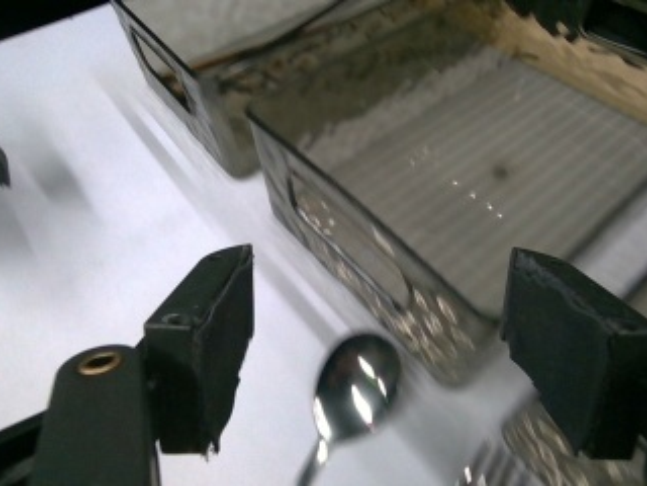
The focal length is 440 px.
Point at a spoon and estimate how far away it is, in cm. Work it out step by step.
Position in the image: (346, 389)
Edges: (314, 405), (386, 417)
Size in pixels = √((386 − 314)² + (417 − 405)²) = 73 px
True size ≈ 3.2 cm
Depth = focal length × true size ÷ size in pixels = 440 × 3.2 ÷ 73 = 19.3 cm
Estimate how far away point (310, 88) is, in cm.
23.5
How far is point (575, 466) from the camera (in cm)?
14.9
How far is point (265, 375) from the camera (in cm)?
21.1
